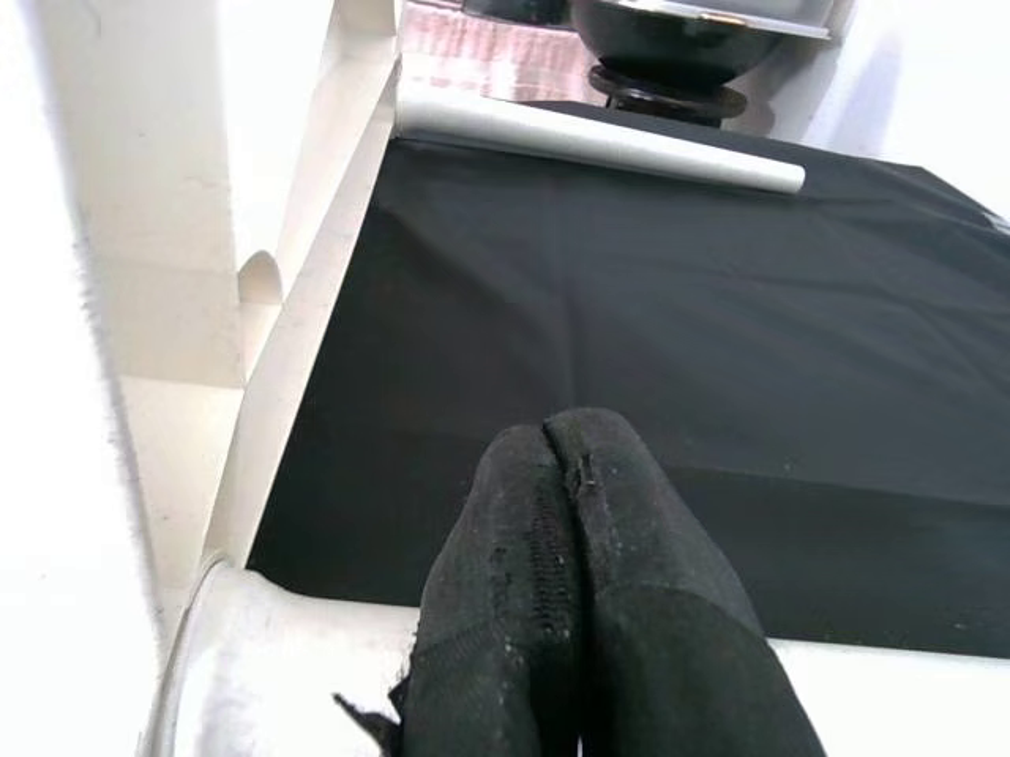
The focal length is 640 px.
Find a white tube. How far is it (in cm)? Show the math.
Location: (458, 117)
Edge pixels: (596, 164), (603, 124)
Apparent size = sqrt((603 - 596)^2 + (164 - 124)^2) = 41 px
Real size ≈ 3.4 cm
Distance = focal length * real size / apparent size = 640 * 3.4 / 41 = 53.1 cm
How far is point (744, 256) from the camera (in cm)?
46.5
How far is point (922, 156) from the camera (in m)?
0.78
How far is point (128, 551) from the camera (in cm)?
8.1
